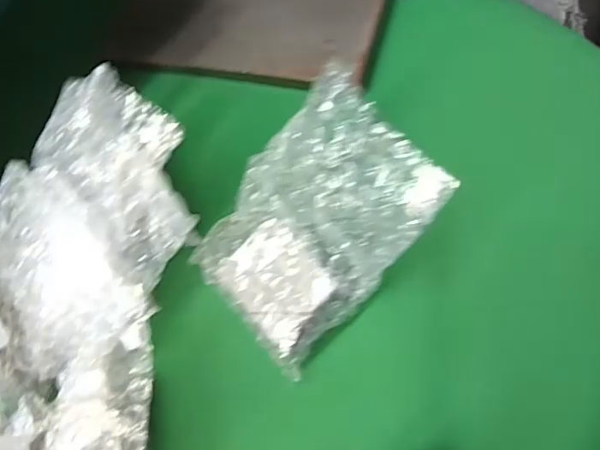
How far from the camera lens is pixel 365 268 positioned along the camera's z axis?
24.2cm

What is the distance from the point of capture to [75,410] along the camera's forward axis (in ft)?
0.63

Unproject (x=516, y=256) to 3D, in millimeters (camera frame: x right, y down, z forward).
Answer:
(105, 14, 237)

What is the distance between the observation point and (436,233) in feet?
0.84

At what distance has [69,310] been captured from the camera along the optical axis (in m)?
0.24

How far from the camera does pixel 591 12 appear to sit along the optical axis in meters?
0.42

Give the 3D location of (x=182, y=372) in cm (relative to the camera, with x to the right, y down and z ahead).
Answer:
(-6.1, 7.9, 26.7)

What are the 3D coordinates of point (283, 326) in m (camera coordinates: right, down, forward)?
(-0.007, 0.046, 0.238)

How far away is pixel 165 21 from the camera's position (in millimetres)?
339

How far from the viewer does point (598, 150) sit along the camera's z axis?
234 mm

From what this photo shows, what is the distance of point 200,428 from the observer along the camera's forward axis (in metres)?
0.26

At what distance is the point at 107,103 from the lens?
0.22m
